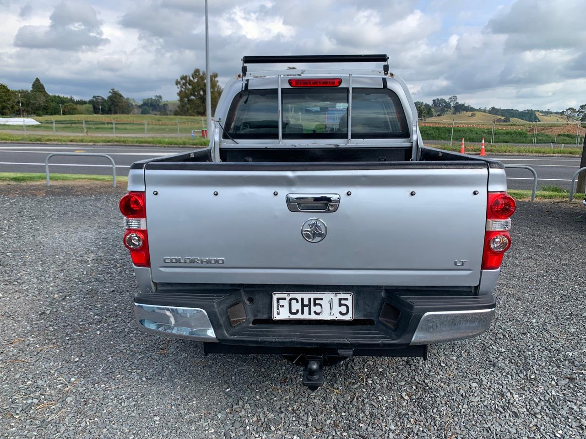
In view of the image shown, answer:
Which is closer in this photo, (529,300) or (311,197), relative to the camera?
(311,197)

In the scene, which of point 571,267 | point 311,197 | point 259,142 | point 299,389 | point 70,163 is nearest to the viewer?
point 311,197

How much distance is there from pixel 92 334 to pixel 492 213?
321cm

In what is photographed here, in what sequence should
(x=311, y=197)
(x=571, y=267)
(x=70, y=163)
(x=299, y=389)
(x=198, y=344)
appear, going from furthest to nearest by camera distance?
(x=70, y=163)
(x=571, y=267)
(x=198, y=344)
(x=299, y=389)
(x=311, y=197)

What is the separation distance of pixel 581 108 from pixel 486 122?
5298 millimetres

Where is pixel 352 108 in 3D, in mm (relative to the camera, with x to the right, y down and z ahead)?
(581, -1083, 4297)

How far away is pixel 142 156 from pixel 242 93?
1427 centimetres

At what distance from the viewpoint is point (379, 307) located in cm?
257

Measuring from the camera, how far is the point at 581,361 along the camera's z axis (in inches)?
128

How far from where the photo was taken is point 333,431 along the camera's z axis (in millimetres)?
2561

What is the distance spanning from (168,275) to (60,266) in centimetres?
336

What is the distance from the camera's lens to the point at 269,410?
275 cm

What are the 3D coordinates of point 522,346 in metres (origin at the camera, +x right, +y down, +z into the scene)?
(1.81, 1.00, 3.48)

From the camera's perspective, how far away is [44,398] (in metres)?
2.83

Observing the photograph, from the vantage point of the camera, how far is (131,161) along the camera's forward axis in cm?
1566

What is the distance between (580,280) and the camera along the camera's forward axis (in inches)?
193

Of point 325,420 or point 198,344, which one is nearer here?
point 325,420

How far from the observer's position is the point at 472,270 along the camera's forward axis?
2463 millimetres

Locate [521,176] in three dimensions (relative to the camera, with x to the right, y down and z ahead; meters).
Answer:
(7.07, -1.34, 13.66)

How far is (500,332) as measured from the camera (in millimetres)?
3717

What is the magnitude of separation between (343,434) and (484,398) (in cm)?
100

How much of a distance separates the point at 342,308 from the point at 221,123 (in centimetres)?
242

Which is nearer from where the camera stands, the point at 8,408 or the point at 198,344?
the point at 8,408
